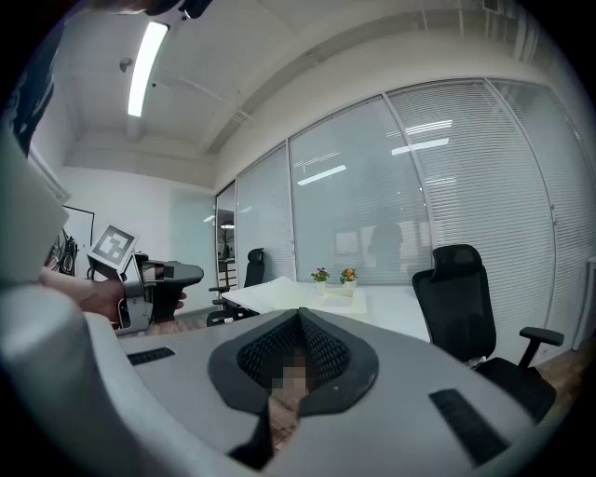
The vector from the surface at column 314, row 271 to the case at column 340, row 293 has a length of 0.45 m.
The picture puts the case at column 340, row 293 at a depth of 0.75 m.
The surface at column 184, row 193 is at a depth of 2.21 m.
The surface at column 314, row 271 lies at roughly 1.18 m from the camera.
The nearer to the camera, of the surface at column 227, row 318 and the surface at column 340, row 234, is the surface at column 340, row 234.
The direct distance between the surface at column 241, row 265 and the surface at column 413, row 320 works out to 1.94 m.
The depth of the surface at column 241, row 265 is 1.88 m.
